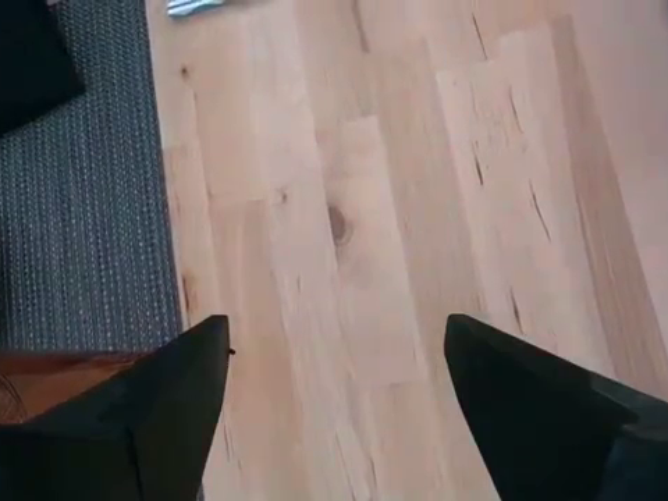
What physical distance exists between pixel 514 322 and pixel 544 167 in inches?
3.89

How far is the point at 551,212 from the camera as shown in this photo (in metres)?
0.292

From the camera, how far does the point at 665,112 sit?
0.289 m

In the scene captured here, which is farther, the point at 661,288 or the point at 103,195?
the point at 103,195

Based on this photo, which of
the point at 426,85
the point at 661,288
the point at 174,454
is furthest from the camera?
the point at 426,85

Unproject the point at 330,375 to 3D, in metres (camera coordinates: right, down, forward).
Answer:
(-0.003, 0.083, 0.300)

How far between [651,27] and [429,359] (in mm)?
247

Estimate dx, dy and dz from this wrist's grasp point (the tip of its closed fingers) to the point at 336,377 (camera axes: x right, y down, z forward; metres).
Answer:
(0.001, 0.065, 0.190)

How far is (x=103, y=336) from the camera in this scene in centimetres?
32.9

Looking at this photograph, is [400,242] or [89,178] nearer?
[400,242]

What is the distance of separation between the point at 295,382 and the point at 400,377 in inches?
2.71

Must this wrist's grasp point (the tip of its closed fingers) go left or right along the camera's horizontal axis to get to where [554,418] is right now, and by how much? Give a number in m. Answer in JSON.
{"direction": "right", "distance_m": 0.033}

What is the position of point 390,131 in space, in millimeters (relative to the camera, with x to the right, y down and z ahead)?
(38, -81, 314)

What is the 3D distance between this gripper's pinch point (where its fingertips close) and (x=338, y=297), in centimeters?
19.6

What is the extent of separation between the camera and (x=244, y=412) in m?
0.305

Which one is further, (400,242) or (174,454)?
(400,242)

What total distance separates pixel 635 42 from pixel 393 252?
0.646 ft

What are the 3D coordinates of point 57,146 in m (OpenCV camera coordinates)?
(-0.232, -0.087, 0.357)

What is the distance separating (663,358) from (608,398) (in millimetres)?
256

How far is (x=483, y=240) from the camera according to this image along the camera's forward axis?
0.972ft

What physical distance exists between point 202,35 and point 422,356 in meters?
0.292

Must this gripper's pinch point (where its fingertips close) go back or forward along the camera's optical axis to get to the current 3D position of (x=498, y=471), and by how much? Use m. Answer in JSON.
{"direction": "back", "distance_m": 0.023}

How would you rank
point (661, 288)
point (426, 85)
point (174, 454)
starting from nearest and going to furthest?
point (174, 454)
point (661, 288)
point (426, 85)

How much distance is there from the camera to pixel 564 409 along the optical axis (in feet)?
0.228

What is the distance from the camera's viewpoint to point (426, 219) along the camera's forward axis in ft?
0.994

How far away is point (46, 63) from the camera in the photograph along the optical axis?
363 millimetres

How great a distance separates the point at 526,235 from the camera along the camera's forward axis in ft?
0.959
